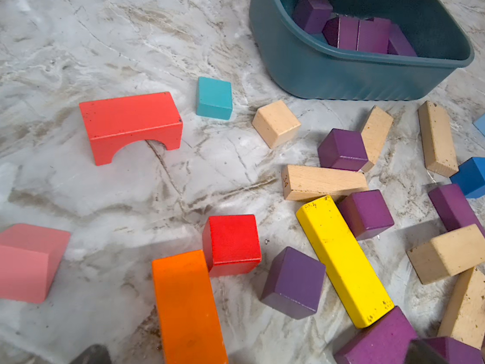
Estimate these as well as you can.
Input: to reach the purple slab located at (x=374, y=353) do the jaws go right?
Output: yes
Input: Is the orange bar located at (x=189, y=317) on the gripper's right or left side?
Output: left
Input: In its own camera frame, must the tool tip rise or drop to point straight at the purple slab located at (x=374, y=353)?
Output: down
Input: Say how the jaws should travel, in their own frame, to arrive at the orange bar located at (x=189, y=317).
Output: left 1.4 inches; down 1.4 inches; forward 1.7 inches
